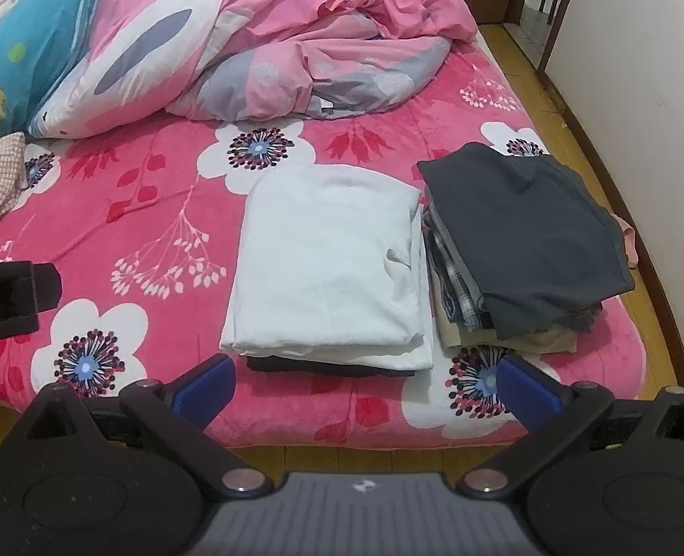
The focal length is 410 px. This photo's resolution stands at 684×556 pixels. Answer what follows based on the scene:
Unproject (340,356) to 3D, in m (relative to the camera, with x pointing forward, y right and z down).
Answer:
(0.489, -0.002, 0.092)

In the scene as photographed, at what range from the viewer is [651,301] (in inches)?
49.45

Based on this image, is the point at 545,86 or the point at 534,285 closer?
the point at 534,285

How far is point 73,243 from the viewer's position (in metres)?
0.674

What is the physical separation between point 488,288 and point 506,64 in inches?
78.52

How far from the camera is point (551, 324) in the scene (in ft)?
1.820

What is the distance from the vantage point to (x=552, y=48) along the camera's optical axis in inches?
65.42

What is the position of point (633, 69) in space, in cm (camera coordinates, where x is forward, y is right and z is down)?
(114.7, 109.8, -79.0)

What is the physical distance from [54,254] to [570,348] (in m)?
0.923

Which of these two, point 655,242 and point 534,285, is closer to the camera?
point 534,285

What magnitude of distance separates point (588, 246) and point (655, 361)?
3.501ft

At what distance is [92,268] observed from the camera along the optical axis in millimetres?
646

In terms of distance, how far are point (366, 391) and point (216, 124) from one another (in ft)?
2.132

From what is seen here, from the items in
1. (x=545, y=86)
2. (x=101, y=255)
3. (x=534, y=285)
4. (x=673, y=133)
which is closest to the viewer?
(x=534, y=285)

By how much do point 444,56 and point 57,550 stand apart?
116.6 cm

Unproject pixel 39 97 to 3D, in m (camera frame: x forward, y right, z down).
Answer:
(0.766, -0.764, -0.443)

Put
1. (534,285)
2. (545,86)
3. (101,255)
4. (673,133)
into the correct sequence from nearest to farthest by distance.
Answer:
1. (534,285)
2. (101,255)
3. (673,133)
4. (545,86)

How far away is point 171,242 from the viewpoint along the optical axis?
0.680 m

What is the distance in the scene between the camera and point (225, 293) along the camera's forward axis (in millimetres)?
629

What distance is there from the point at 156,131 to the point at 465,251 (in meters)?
0.738

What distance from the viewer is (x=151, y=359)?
0.563 meters

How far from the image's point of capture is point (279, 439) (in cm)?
55.6

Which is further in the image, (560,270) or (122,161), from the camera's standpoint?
(122,161)
